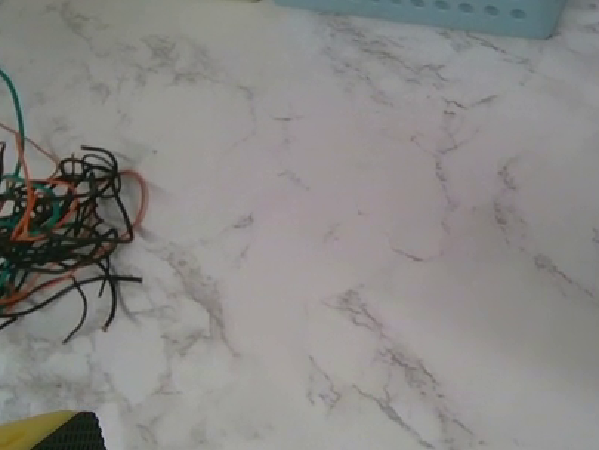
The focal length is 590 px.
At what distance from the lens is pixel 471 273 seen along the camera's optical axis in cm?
27.6

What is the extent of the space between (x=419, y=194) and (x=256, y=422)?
14.2 cm

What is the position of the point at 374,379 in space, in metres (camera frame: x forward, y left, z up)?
(0.276, -0.036, -0.073)

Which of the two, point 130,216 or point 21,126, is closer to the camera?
point 130,216

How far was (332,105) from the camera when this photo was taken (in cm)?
35.5

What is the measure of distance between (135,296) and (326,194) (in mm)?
130

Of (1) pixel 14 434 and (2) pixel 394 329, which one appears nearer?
(1) pixel 14 434

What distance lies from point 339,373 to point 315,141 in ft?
0.455

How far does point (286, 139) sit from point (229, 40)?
0.352ft

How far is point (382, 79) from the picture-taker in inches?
13.67

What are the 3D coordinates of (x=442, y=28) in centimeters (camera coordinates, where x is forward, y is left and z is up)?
(34.3, -8.6, 11.8)

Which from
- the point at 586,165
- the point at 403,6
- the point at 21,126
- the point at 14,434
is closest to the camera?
the point at 14,434

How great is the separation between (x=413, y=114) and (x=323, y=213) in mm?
76

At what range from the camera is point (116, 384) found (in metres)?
0.338

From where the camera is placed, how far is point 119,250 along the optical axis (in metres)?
0.380

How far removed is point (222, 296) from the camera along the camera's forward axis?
332mm

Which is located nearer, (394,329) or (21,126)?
(394,329)

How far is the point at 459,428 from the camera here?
25.1 cm

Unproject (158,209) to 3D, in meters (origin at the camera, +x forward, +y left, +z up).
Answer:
(0.380, 0.088, 0.010)

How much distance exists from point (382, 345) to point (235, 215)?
0.123 meters

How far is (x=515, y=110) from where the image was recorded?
301mm

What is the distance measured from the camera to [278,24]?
1.328 feet

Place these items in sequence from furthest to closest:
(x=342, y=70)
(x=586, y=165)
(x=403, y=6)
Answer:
(x=342, y=70) > (x=403, y=6) > (x=586, y=165)
